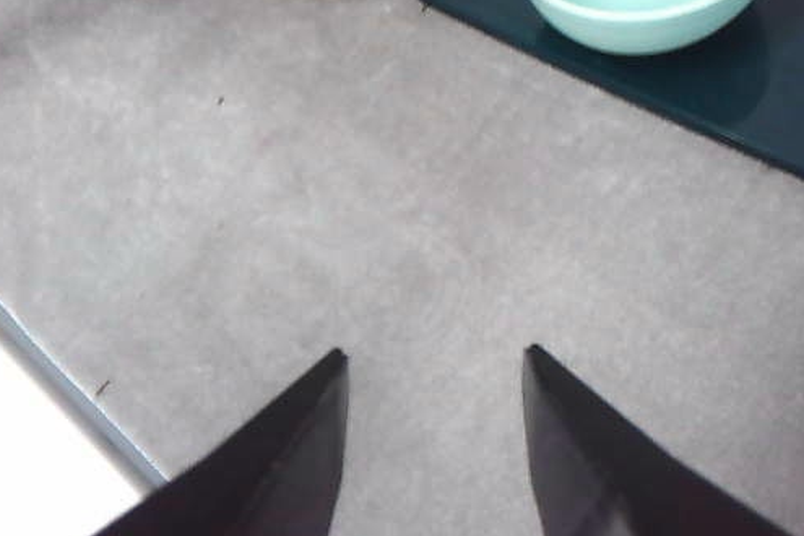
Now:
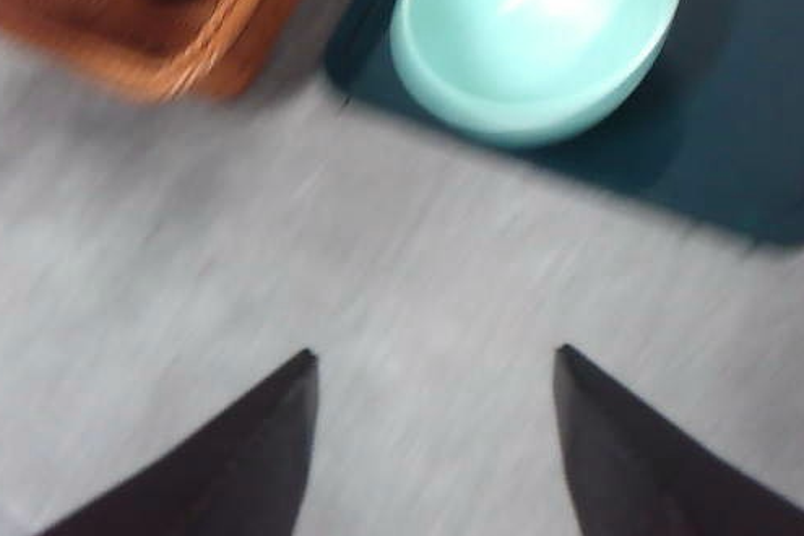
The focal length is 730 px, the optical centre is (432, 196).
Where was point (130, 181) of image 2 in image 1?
[203, 50]
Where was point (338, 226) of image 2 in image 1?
[405, 119]
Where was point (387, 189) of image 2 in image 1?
[459, 91]
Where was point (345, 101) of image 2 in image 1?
[424, 7]
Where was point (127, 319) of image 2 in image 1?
[182, 178]
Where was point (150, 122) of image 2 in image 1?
out of view
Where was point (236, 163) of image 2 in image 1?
[310, 47]
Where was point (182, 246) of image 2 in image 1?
[246, 118]
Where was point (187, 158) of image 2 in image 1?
[263, 36]
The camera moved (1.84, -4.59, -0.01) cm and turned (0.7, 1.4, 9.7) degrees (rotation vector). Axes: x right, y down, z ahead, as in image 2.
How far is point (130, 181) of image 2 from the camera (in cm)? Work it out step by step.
Same point in image 1: (203, 50)
Lens distortion: small
Without the rotation = (203, 50) rotated by (-0.7, -1.4, -9.7) degrees = (163, 100)
Shift in y = 100 − 181 = -81 px
Pixels from centre = 100 − 196 = -96 px
Depth = (focal length × move down − pixels from centre × move ahead) ÷ shift = (730 × (-4.59) − (-96) × (-0.01)) ÷ (-81) = (-3350.7 − 0.96) ÷ (-81) = -3351.66 ÷ (-81) = 41.4 cm
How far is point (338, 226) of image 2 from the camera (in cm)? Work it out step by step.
Same point in image 1: (405, 119)
Lens distortion: small
Without the rotation = (405, 119) rotated by (-0.7, -1.4, -9.7) degrees = (375, 135)
Shift in y = 135 − 226 = -91 px
Pixels from centre = 135 − 196 = -61 px
Depth = (focal length × move down − pixels from centre × move ahead) ÷ shift = (730 × (-4.59) − (-61) × (-0.01)) ÷ (-91) = (-3350.7 − 0.61) ÷ (-91) = -3351.31 ÷ (-91) = 36.8 cm
